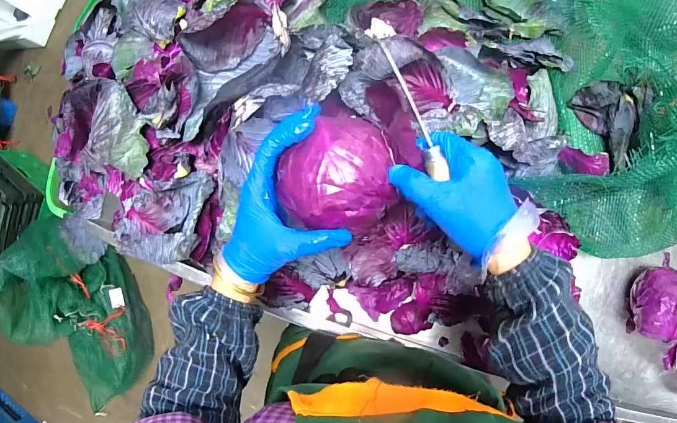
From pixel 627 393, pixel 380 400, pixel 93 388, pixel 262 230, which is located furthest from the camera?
pixel 93 388

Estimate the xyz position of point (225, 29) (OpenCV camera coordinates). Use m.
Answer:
(-0.163, -0.266, 0.490)

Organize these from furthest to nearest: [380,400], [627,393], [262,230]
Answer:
1. [627,393]
2. [262,230]
3. [380,400]

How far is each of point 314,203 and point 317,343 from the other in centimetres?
21.9

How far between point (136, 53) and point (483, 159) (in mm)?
556

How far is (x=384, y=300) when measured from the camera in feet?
1.677

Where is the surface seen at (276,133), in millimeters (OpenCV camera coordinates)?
(-52, -66, 313)

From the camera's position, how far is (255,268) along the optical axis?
334 mm

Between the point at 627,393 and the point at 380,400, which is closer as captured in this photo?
the point at 380,400

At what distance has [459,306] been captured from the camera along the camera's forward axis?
46.4 cm

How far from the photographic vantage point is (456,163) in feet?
0.951

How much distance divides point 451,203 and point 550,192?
0.264 meters

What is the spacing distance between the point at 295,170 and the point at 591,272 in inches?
18.75

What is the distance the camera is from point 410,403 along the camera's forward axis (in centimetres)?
23.3

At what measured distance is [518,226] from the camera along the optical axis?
0.252 metres

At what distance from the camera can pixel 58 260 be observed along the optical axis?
3.540 ft

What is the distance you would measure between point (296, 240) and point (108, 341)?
127.4cm

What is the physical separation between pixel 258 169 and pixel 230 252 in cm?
8.3

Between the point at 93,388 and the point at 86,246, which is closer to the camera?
the point at 86,246

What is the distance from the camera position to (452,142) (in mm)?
301

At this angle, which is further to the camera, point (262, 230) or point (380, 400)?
point (262, 230)

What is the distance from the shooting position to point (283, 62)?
1.694ft

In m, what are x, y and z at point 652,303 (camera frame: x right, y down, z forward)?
(0.445, 0.117, 0.390)
